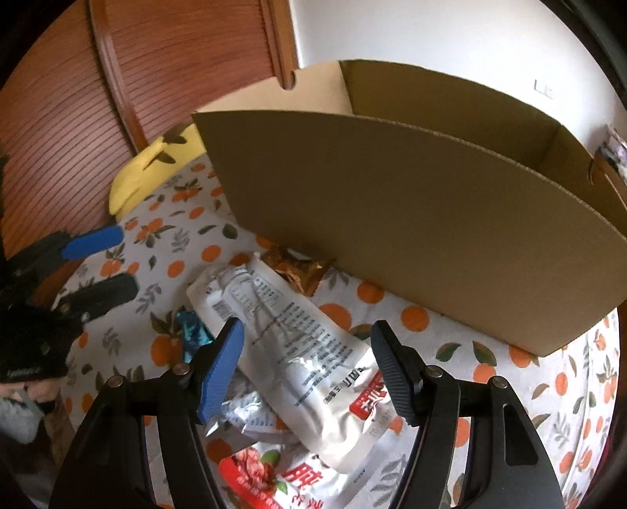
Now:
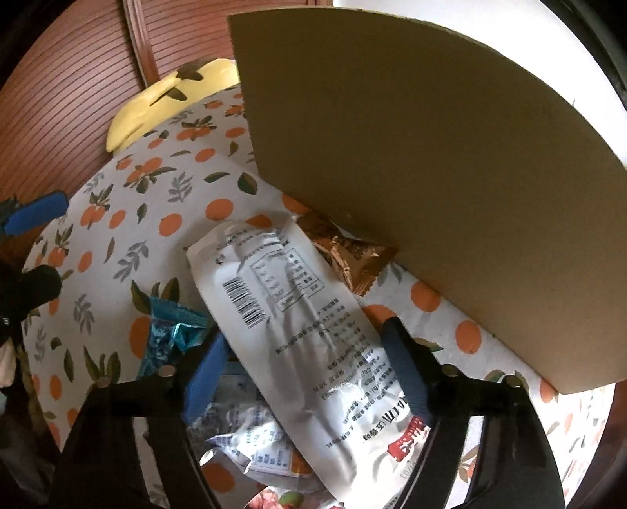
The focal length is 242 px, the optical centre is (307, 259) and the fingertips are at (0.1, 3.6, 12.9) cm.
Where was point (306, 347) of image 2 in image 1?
[270, 336]
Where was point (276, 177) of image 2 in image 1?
[249, 225]
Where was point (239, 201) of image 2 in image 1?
[225, 245]
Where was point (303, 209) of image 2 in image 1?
[269, 244]
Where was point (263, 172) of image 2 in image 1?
[239, 222]
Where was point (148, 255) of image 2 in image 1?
[161, 292]
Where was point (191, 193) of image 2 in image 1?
[189, 243]
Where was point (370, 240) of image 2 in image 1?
[316, 257]
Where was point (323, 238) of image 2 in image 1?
[280, 263]
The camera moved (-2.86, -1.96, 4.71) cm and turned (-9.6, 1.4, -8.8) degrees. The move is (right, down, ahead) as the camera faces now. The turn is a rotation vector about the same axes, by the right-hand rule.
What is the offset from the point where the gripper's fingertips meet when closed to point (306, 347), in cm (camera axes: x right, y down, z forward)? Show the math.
In image 1: (270, 336)
Lens distortion: small
Without the rotation = (270, 336) rotated by (9.6, -1.4, 8.8) degrees = (257, 287)
Parallax in y = 287 − 347 = -60 px
Pixels from centre = 287 − 259 = 28 px
Depth = (focal length × move down − pixels from centre × move ahead) / parallax = (242 × (-1.96) − 28 × 4.71) / (-60) = (-474.32 − 131.88) / (-60) = -606.2 / (-60) = 10.1 cm
Right of the camera ≈ 0.0 cm
Down from the camera ≈ 3.9 cm
Offset = (right, down, depth) − fingertips = (0.0, 3.9, 10.1) − (0.1, 3.6, 12.9) = (-0.1, 0.3, -2.8) cm
Between the fingers? maybe
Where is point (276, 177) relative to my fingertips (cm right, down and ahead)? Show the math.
In image 1: (249, 225)
Lens distortion: small
Without the rotation = (249, 225) rotated by (9.6, -1.4, 8.8) degrees = (250, 173)
Parallax in x = 250 − 276 = -26 px
Pixels from centre = 250 − 307 = -57 px
Depth = (focal length × move right − pixels from centre × move ahead) / parallax = (242 × (-2.86) − (-57) × 4.71) / (-26) = (-692.12 − (-268.47)) / (-26) = -423.65 / (-26) = 16.3 cm
Right of the camera ≈ -2.2 cm
Down from the camera ≈ -5.7 cm
Offset = (right, down, depth) − fingertips = (-2.2, -5.7, 16.3) − (0.1, 3.6, 12.9) = (-2.3, -9.3, 3.4) cm
Between the fingers? no
